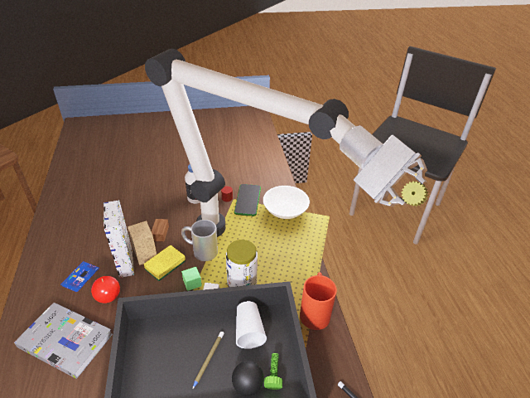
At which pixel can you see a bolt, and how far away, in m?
[273,377], 0.883 m

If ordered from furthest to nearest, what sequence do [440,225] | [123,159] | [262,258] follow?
[440,225]
[123,159]
[262,258]

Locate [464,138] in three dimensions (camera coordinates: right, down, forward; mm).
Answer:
(1038, -316, 2225)

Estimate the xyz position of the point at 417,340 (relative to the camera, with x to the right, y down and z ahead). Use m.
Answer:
(0.666, 0.615, 1.868)

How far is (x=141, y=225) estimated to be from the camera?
44.65 inches

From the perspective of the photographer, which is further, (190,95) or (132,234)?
(190,95)

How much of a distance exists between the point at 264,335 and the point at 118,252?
1.355 feet

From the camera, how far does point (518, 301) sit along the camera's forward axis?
2.038 metres

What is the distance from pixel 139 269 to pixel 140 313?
0.157 metres

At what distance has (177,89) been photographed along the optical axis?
99.3cm

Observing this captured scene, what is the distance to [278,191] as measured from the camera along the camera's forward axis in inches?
53.22

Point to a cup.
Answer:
(248, 325)

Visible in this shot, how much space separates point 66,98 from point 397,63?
3.258 m

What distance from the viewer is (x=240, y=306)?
3.263 feet

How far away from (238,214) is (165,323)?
0.411m

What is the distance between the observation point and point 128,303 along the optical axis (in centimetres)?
98.1

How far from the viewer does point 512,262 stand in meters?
2.221

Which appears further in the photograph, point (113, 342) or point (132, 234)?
point (132, 234)

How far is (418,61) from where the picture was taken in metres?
2.161
